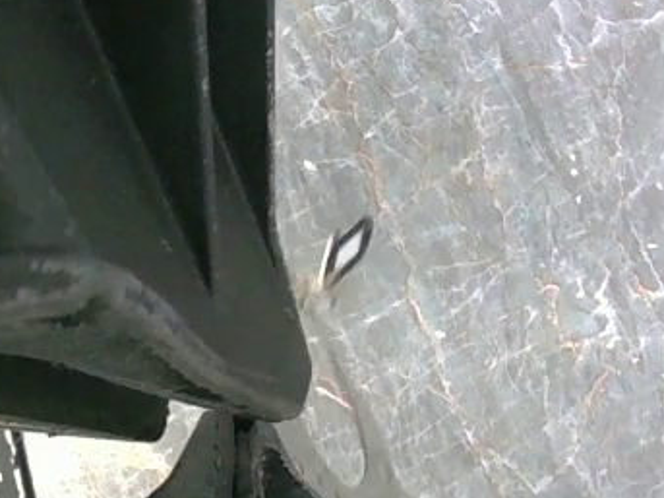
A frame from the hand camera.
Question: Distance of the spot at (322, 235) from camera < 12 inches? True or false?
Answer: false

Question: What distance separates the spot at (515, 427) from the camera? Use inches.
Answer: 17.0 inches

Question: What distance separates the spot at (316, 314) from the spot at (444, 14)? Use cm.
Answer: 15.5 centimeters

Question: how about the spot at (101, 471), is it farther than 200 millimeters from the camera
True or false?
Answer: true

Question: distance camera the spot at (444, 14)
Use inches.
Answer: 16.5 inches

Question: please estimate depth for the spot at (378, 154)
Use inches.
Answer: 16.3 inches

